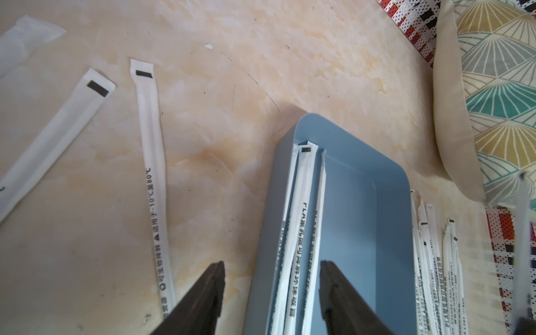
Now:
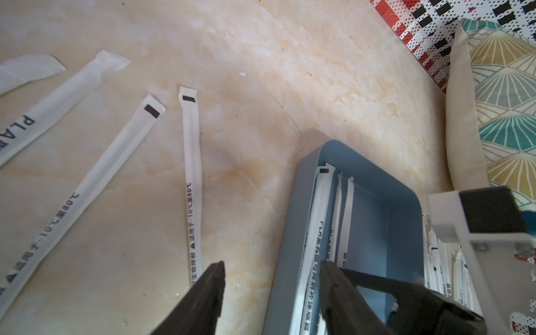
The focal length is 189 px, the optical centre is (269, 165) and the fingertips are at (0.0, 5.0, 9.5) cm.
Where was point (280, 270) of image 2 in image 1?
[261, 257]
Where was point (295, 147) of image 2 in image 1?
[274, 126]
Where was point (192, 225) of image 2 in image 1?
[155, 215]
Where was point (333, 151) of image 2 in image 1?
[315, 128]
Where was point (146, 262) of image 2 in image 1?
[101, 259]
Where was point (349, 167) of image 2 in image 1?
[333, 144]
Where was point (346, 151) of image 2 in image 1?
[330, 128]
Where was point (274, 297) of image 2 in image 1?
[256, 285]
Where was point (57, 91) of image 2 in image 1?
out of view
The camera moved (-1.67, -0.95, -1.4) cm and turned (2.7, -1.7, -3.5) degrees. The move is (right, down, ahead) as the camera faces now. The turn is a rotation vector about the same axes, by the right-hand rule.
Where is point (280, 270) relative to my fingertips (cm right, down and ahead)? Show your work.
Same point in image 1: (261, 257)
Lens distortion: small
Without the rotation = (261, 257) rotated by (-2.7, 1.7, 3.5) degrees = (260, 268)
Parallax in x = 260 - 280 = -20 px
Pixels from centre = 260 - 269 = -9 px
Depth = (focal length × move right - pixels from centre × move ahead) / parallax = (189 × (-1.67) - (-9) × (-1.4)) / (-20) = (-315.63 - 12.6) / (-20) = -328.23 / (-20) = 16.4 cm
Right of the camera ≈ 1.0 cm
Down from the camera ≈ 8.6 cm
From the fingertips = (right, down, depth) - fingertips = (1.0, 8.6, 16.4) - (0.0, 5.0, 9.5) = (1.0, 3.6, 6.9) cm
Is that point where the fingertips would close? no
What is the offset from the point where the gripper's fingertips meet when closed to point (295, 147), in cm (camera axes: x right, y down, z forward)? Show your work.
Same point in image 1: (274, 126)
Lens distortion: small, but non-square pixels can throw off triangulation
Depth by eye ≈ 20.9 cm
Right of the camera = (x - centre x) × depth / focal length = (295 - 269) × 20.9 / 189 = 2.9 cm
Down from the camera = (y - centre y) × depth / focal length = (147 - 165) × 20.9 / 189 = -2.0 cm
From the fingertips = (right, down, depth) - fingertips = (2.9, -2.0, 20.9) - (0.0, 5.0, 9.5) = (2.9, -7.0, 11.4) cm
Is that point where the fingertips would close? no
